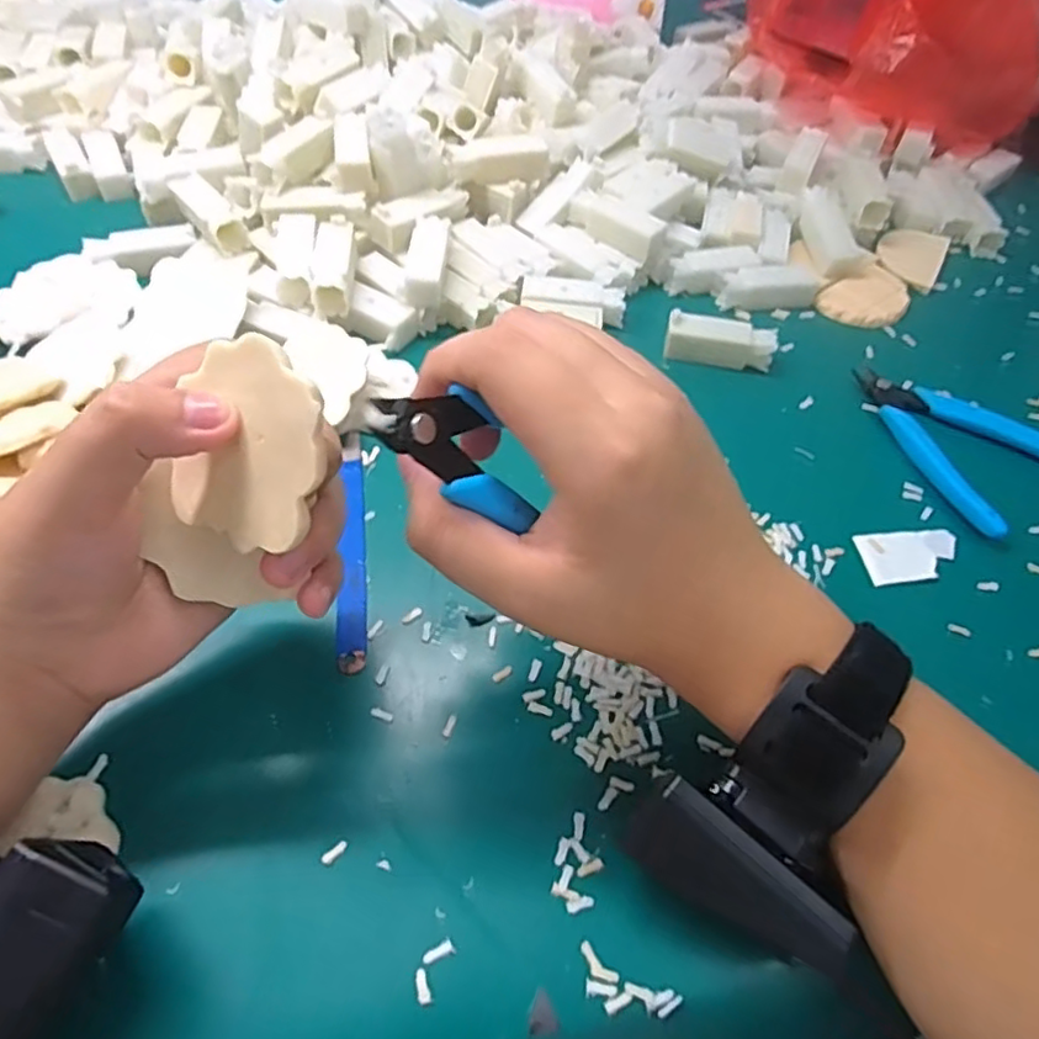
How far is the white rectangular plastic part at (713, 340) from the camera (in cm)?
41.7
